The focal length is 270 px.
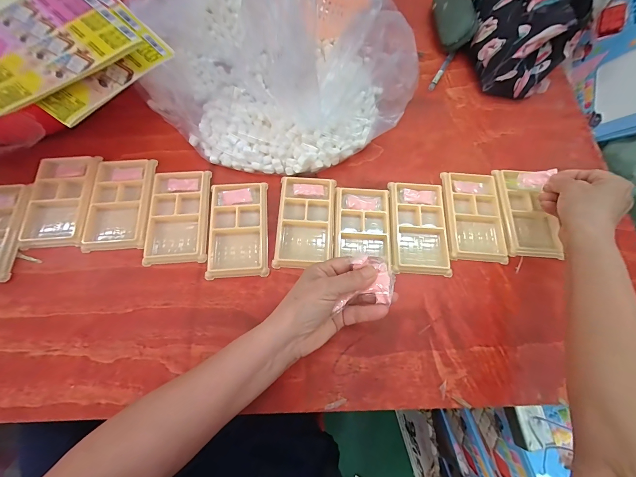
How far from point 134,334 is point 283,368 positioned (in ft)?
0.653

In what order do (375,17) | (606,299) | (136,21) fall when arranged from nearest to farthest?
(606,299), (136,21), (375,17)

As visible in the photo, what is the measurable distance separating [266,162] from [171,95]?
0.176 metres

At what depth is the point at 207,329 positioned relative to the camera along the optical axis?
1.097 feet

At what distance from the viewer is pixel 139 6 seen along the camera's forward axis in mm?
405

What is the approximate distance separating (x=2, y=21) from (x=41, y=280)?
300 mm

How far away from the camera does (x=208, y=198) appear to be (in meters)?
0.389

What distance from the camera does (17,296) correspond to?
334 millimetres

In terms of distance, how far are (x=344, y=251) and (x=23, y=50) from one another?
1.453 feet

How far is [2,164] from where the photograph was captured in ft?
1.158

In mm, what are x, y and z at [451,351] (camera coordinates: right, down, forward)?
(165, 139, 336)

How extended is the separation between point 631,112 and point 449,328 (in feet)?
1.450

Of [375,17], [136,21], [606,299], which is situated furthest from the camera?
[375,17]

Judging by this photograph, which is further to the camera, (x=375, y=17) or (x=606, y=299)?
(x=375, y=17)

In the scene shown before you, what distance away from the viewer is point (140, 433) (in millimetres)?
222

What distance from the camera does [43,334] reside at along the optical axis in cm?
32.0

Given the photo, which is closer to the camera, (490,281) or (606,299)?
(606,299)

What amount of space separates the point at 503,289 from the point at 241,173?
40.3cm

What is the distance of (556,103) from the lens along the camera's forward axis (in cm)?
47.9

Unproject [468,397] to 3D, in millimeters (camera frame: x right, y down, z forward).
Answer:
(175, 186, 319)

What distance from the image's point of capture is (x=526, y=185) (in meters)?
0.394

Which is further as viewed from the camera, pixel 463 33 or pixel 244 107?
pixel 463 33

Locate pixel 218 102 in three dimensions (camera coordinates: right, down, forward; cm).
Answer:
(-15.5, -21.0, 42.4)
